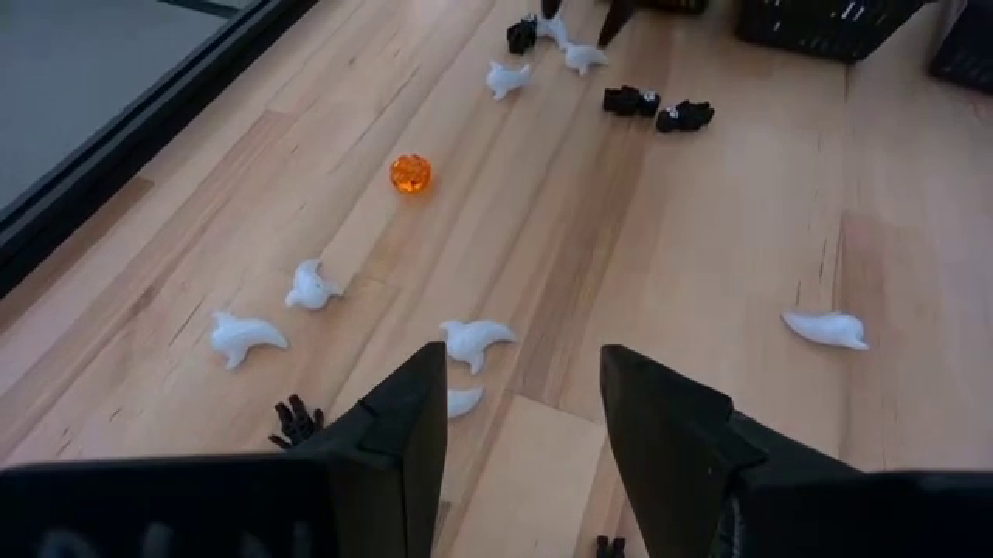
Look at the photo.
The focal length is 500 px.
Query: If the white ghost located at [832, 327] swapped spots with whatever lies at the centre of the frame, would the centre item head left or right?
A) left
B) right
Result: B
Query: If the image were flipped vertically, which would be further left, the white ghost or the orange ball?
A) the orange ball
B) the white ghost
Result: A
